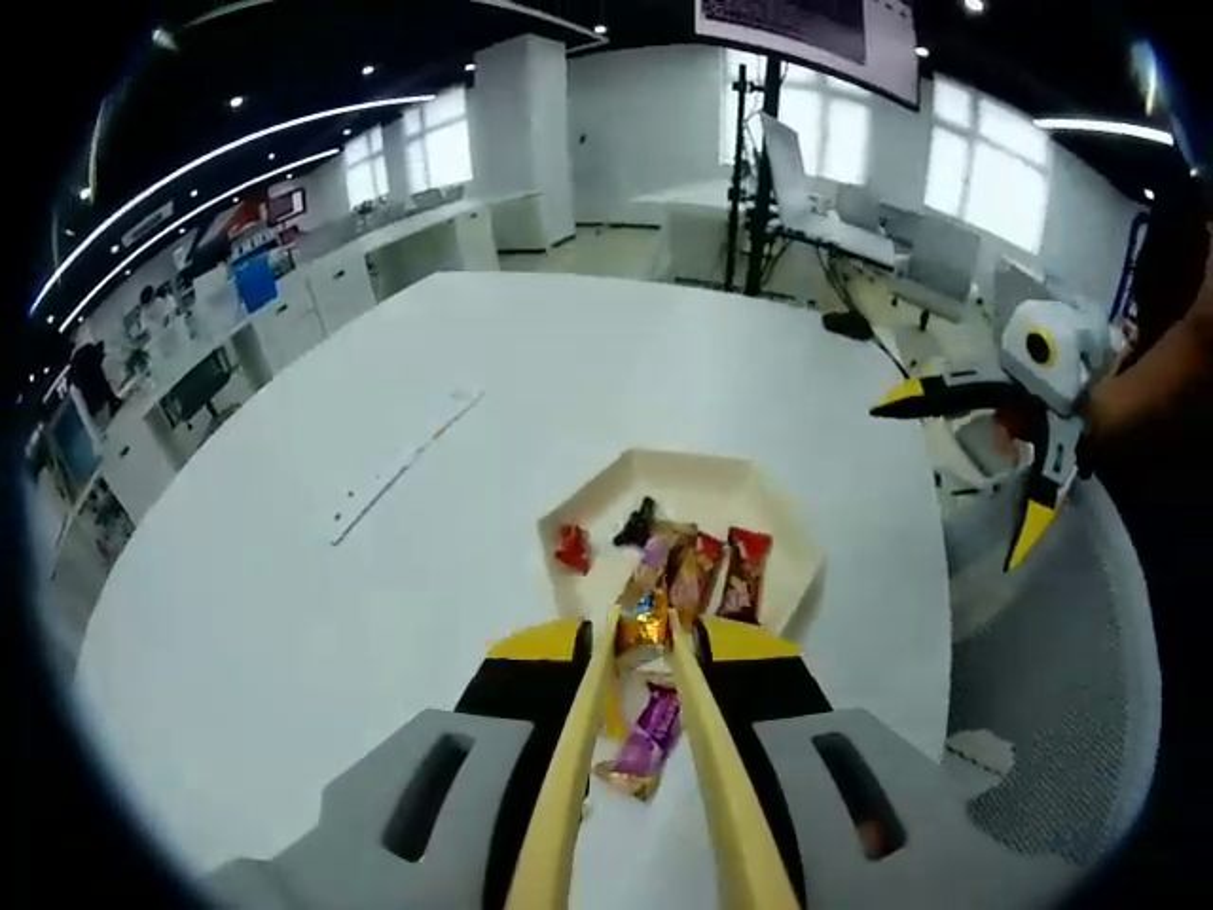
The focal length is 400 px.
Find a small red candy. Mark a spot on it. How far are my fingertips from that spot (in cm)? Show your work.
Where the fingertips would meet: at (628, 603), depth ≈ 12.4 cm
Small red candy: at (569, 548), depth ≈ 30.3 cm
Forward = object depth − fingertip depth = 30.3 − 12.4 = 17.9 cm
Right of the fingertips ≈ -4.9 cm
Down from the fingertips ≈ 2.7 cm
Distance = √(forward² + right² + down²) = √(17.9² + (-4.9)² + 2.7²) = 18.8 cm
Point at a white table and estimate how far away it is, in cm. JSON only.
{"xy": [342, 569], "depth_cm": 30.1}
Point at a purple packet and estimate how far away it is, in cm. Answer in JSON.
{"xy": [647, 736], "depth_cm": 20.0}
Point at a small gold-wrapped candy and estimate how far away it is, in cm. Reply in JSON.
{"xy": [647, 620], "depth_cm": 12.0}
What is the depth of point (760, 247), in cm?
83.8
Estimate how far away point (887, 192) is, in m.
2.897
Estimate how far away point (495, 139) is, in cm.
315.9
